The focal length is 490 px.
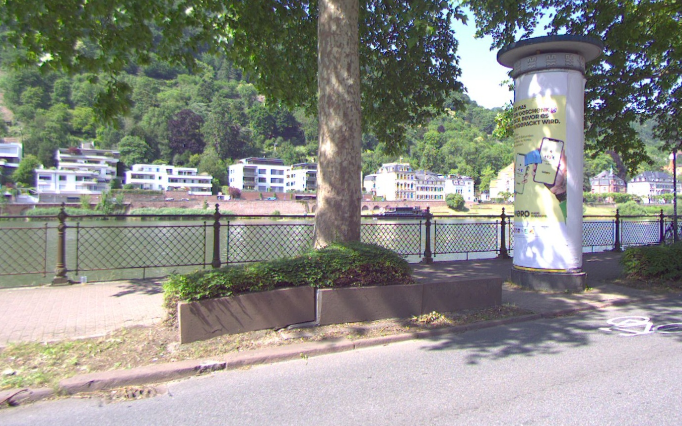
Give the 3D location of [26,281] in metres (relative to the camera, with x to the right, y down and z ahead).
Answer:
(-5.07, 1.05, 8.26)

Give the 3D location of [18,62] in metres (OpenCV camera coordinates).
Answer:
(-4.89, -2.21, 7.62)

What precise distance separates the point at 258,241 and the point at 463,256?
5354 millimetres

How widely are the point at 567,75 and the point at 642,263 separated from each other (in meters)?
3.81

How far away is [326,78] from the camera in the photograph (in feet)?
21.9

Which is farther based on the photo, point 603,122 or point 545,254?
point 603,122

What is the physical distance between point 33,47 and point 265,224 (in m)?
4.66

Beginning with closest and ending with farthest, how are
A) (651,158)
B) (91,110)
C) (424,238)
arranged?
(91,110) → (424,238) → (651,158)

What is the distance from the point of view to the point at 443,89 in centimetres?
1393

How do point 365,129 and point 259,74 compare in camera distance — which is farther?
point 365,129

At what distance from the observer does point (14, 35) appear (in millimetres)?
7515

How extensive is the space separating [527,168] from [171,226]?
649cm

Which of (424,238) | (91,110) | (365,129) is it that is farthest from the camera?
(365,129)

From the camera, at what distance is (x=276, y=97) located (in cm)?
1480

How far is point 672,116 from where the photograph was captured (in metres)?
19.2

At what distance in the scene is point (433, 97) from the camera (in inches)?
564

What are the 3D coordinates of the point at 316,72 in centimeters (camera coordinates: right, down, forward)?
(-34, -188, 678)

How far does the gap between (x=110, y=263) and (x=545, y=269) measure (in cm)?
749

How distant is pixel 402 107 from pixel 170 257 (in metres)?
8.41

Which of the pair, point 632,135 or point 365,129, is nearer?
point 365,129

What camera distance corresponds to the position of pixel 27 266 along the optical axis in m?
8.12

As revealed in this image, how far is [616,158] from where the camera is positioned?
18.1m

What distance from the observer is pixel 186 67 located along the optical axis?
10649 millimetres
